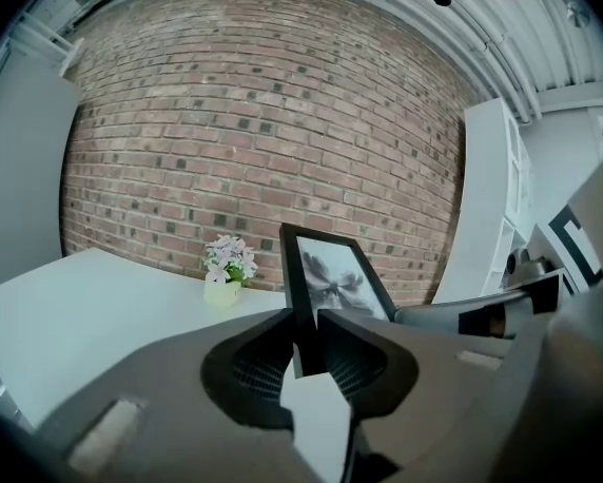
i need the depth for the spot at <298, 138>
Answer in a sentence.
The camera is separated from the spot at <298, 138> by 49.4 cm.

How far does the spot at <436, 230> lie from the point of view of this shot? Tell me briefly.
The depth of the spot at <436, 230> is 70.2 cm.

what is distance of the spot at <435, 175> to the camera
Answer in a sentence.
From the viewpoint of this photo, the spot at <435, 175> is 62.6 cm away.

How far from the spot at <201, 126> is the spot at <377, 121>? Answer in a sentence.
The distance separating the spot at <377, 121> and the spot at <201, 126> is roughly 67.9 cm.

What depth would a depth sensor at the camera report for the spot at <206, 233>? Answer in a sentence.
The camera is separated from the spot at <206, 233> by 51.8 cm.

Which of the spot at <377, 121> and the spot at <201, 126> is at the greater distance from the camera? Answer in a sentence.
Of the spot at <377, 121> and the spot at <201, 126>, the more distant from the viewpoint is the spot at <377, 121>.

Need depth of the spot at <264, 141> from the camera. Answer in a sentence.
The spot at <264, 141> lies at roughly 47.8 cm from the camera.

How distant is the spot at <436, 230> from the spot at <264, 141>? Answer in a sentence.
The straight-line distance between the spot at <264, 141> and the spot at <436, 230> is 93.1 cm.

